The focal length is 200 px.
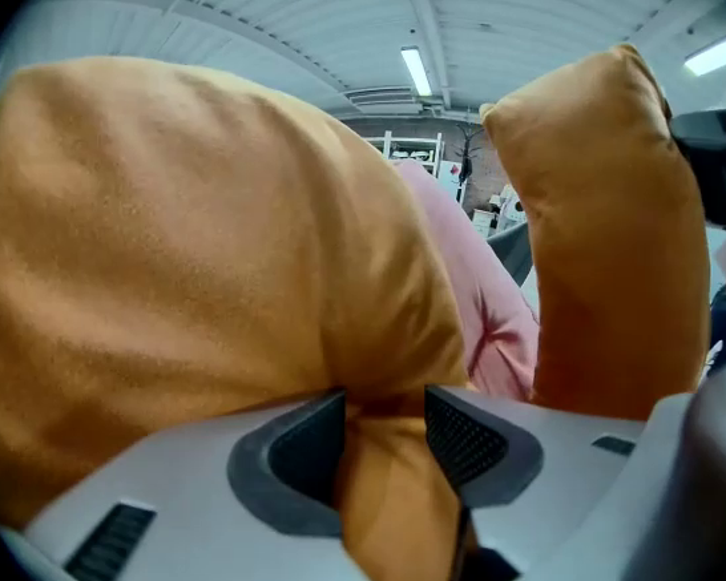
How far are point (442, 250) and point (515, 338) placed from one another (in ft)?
0.535

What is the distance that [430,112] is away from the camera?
2.926 metres

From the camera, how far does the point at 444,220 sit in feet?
0.862

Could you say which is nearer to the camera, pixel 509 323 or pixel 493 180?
pixel 509 323

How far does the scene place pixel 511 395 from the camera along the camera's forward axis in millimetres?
219

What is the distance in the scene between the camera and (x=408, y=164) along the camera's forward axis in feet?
0.968

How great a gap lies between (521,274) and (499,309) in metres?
0.735

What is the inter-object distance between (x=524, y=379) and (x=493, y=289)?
13.5 centimetres

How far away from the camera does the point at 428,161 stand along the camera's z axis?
10.476ft

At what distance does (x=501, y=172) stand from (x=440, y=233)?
171.41 inches

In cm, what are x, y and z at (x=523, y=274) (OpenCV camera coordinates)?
(73.3, -7.4, 75.4)

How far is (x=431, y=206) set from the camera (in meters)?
0.266

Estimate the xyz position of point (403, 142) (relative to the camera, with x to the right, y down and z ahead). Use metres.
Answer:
(0.714, -2.792, 3.209)

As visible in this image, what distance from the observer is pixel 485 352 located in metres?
0.255

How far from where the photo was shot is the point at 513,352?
0.747 ft

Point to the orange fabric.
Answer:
(181, 254)

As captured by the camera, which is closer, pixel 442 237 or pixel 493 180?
pixel 442 237

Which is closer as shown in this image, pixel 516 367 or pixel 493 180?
pixel 516 367
